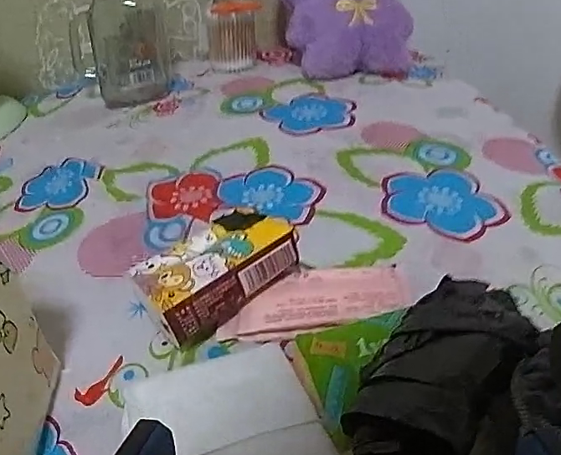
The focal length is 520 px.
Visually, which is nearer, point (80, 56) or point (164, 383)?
point (164, 383)

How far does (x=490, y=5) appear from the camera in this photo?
0.644m

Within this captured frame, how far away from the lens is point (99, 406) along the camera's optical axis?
8.13 inches

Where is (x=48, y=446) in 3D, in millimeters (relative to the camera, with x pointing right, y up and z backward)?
(-102, -89, -190)

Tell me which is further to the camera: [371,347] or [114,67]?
[114,67]

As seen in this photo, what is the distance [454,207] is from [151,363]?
20.1 centimetres

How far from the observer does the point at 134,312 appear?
25.5cm

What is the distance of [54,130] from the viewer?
0.489m

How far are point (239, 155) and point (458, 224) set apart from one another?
0.570 ft

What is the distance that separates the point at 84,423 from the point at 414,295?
0.544ft

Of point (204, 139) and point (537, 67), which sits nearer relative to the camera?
point (204, 139)

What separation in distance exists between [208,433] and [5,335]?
0.089 m

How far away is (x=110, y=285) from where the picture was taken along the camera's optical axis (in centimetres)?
27.4

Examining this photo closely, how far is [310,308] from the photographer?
23.3cm

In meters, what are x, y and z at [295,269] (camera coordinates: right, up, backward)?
(0.007, -0.021, -0.256)

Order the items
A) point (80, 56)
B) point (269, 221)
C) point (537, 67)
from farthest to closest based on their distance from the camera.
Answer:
point (537, 67) → point (80, 56) → point (269, 221)

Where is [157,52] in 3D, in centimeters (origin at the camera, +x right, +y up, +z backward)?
(-12.7, 17.9, -49.4)

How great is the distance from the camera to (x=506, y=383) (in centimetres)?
14.7

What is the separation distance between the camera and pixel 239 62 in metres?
0.571

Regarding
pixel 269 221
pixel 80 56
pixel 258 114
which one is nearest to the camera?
pixel 269 221

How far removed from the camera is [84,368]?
22.5cm

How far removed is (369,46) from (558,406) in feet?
1.469
